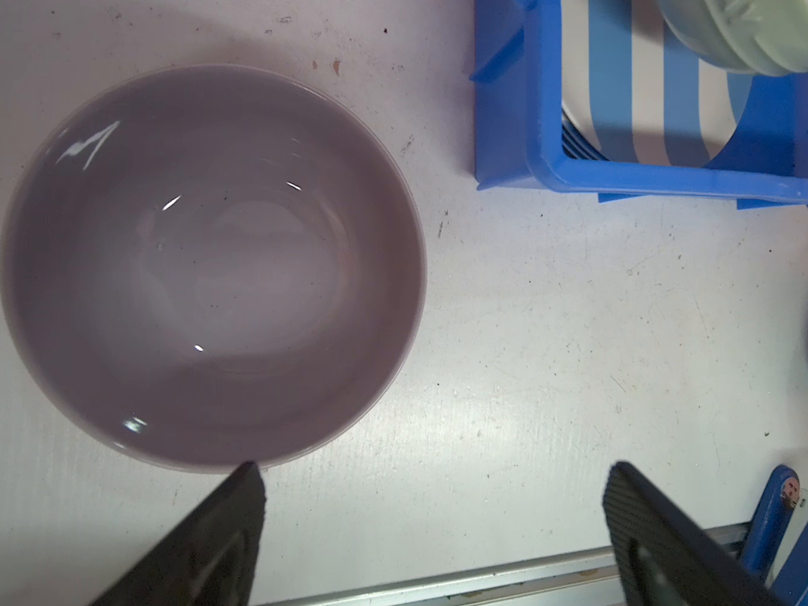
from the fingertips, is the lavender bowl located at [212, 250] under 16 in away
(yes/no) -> Yes
